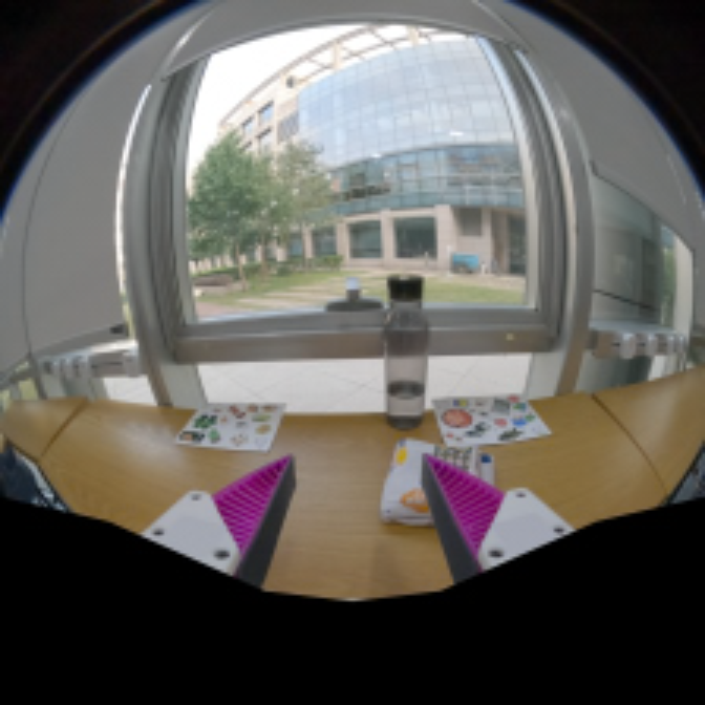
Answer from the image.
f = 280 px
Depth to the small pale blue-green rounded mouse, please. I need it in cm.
not in this picture
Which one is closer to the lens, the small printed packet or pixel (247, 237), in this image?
the small printed packet
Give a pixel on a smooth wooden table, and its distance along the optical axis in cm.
(332, 473), 37.3cm
